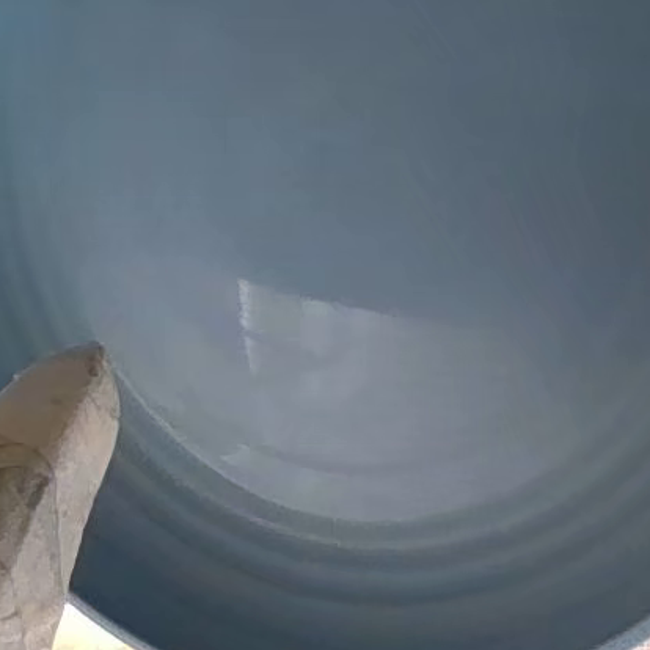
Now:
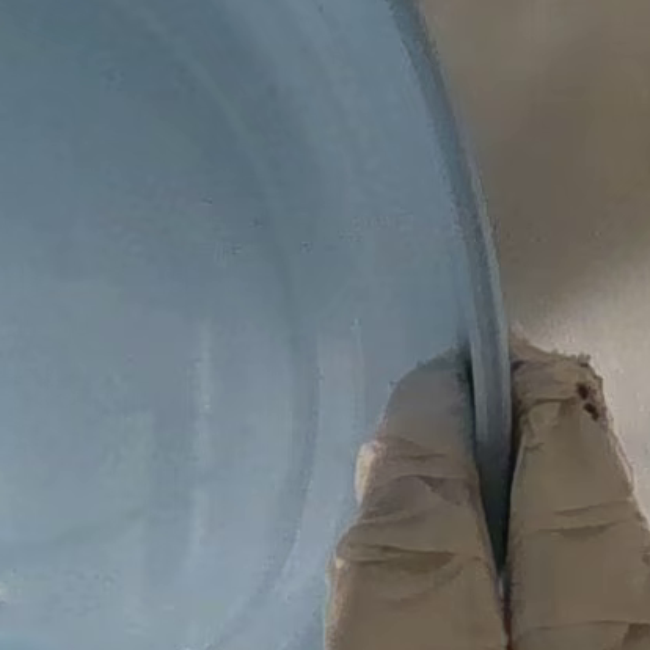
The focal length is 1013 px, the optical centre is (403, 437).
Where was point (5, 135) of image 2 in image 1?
[282, 294]
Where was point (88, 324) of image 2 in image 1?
[331, 460]
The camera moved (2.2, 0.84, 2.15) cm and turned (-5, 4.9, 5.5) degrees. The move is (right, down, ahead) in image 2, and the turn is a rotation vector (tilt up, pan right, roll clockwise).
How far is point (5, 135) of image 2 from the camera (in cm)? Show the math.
Same point in image 1: (282, 294)
Lens distortion: small
Corrected for the turn = (282, 294) rotated by (5, -4.9, -5.5) degrees = (172, 217)
Disparity in x = 172 - 5 = 167 px
Pixels from centre = 172 - 403 = -231 px
Depth = (focal length × move right - pixels from centre × move ahead) / disparity = (1013 × 2.2 - (-231) × 2.15) / 167 = (2228.6 - (-496.65)) / 167 = 2725.25 / 167 = 16.3 cm
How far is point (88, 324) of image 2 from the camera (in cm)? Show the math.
Same point in image 1: (331, 460)
Lens distortion: small
Corrected for the turn = (331, 460) rotated by (5, -4.9, -5.5) degrees = (241, 382)
Disparity in x = 241 - 88 = 153 px
Pixels from centre = 241 - 403 = -162 px
Depth = (focal length × move right - pixels from centre × move ahead) / disparity = (1013 × 2.2 - (-162) × 2.15) / 153 = (2228.6 - (-348.3)) / 153 = 2576.9 / 153 = 16.8 cm
